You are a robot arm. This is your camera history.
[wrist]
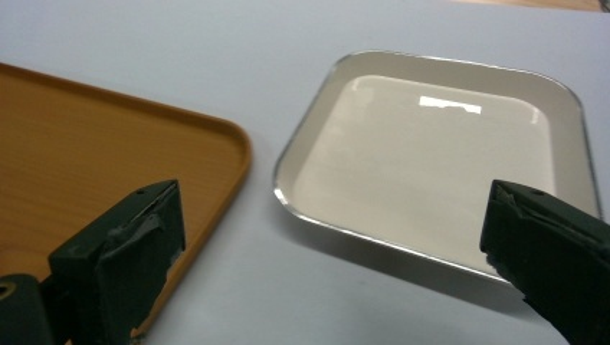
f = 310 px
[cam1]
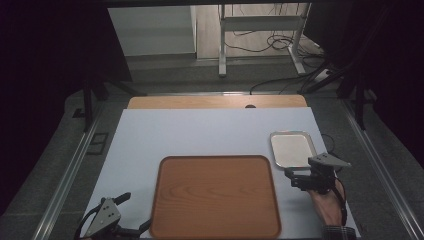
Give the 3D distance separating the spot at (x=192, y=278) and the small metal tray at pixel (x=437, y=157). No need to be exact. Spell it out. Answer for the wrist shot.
Six inches.
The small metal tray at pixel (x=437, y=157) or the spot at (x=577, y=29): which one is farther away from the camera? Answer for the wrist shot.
The spot at (x=577, y=29).
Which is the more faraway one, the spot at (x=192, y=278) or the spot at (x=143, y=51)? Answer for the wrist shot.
The spot at (x=143, y=51).
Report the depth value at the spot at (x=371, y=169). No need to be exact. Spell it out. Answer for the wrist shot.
Seven inches.
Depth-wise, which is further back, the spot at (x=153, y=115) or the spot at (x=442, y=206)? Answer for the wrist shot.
The spot at (x=153, y=115).
